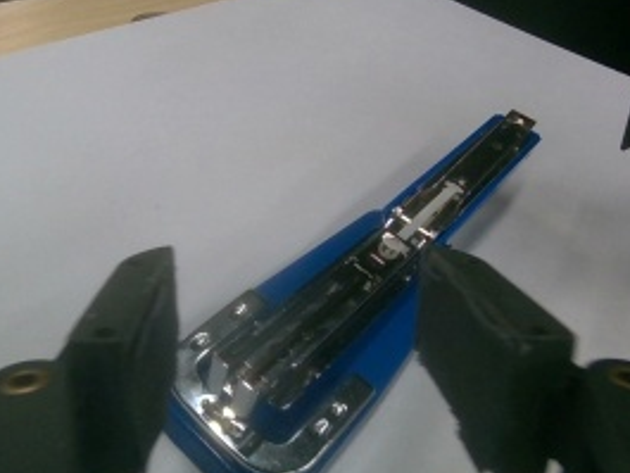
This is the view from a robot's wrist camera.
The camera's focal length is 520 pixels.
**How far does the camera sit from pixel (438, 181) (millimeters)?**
~221 mm

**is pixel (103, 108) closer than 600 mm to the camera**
Yes

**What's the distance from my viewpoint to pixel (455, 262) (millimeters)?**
~95 mm

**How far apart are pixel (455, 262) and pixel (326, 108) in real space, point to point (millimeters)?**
~226 mm

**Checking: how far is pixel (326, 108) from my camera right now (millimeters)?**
~306 mm

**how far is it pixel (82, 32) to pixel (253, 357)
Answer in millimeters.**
~303 mm

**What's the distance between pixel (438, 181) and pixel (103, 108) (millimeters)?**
~165 mm

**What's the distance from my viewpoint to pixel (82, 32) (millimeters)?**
~338 mm

